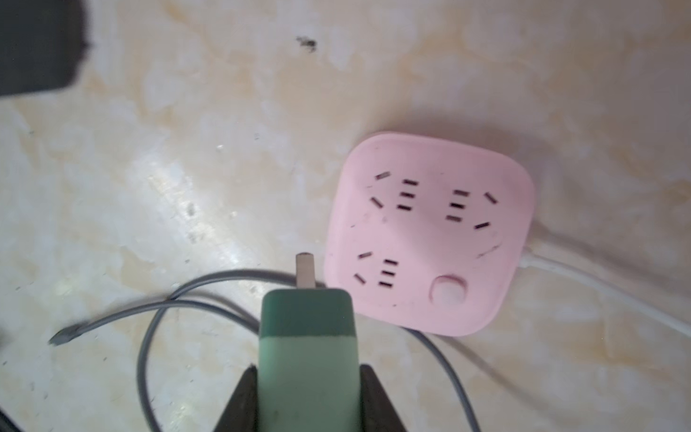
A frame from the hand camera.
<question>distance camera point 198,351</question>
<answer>23.3 cm</answer>
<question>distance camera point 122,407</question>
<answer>25.2 cm</answer>
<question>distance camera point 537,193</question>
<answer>19.1 cm</answer>
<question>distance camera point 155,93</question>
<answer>18.6 cm</answer>
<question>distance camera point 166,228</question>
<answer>20.9 cm</answer>
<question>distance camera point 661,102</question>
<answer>17.7 cm</answer>
